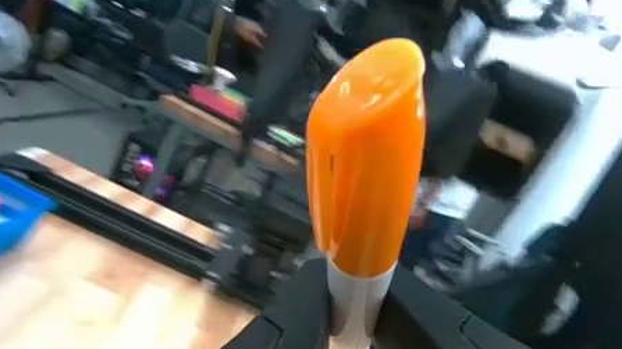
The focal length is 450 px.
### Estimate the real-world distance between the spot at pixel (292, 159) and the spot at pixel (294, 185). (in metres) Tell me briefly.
approx 1.10 meters

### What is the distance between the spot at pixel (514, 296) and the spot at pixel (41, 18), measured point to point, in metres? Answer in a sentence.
They're about 4.64 meters apart.

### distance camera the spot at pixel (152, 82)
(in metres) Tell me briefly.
About 4.55 meters.

